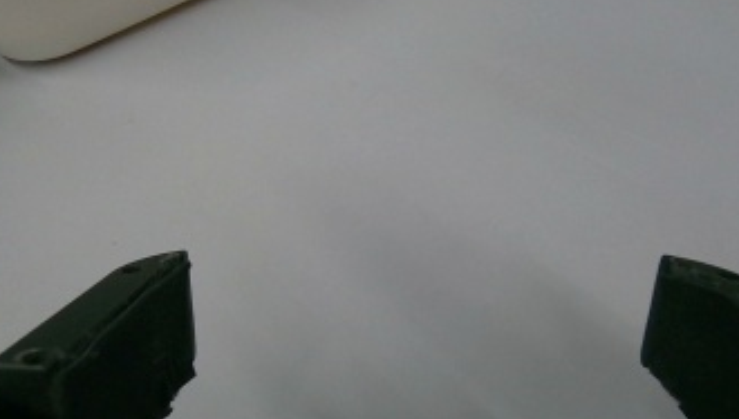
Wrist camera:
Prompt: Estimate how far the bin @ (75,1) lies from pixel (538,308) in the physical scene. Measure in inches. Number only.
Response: 10.3

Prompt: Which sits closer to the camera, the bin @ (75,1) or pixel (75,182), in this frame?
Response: pixel (75,182)

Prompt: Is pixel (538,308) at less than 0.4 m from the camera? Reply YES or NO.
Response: YES

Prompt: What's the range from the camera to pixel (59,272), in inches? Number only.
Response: 6.8

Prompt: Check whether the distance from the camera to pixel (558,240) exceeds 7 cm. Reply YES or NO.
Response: YES

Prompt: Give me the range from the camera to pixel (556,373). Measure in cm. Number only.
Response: 13.4

